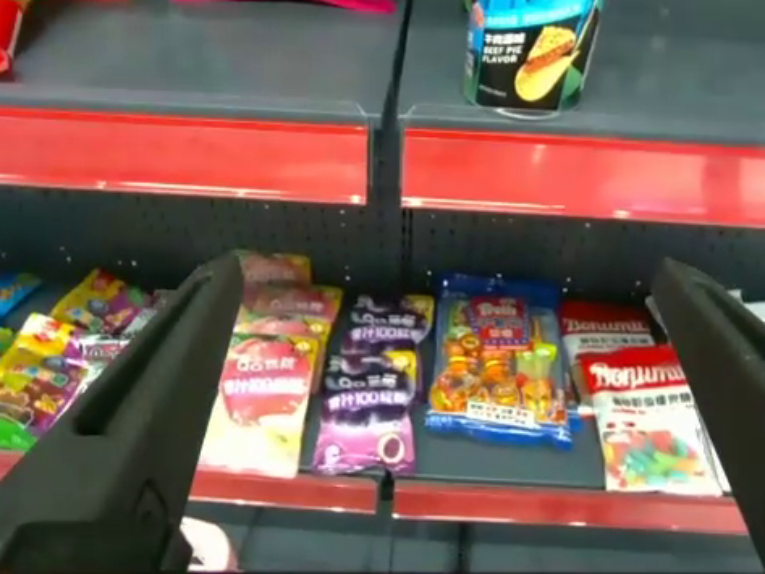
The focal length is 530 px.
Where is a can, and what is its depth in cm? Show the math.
Position in the image: (532, 33)
Edges: (467, 49), (588, 55)
Span in pixels = √((588 − 467)² + (55 − 49)²) = 121 px
Real span ≈ 6.0 cm
Depth = focal length × real span ÷ span in pixels = 530 × 6.0 ÷ 121 = 26.3 cm
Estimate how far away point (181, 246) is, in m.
0.755
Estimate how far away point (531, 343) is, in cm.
66.5
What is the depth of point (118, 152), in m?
0.289
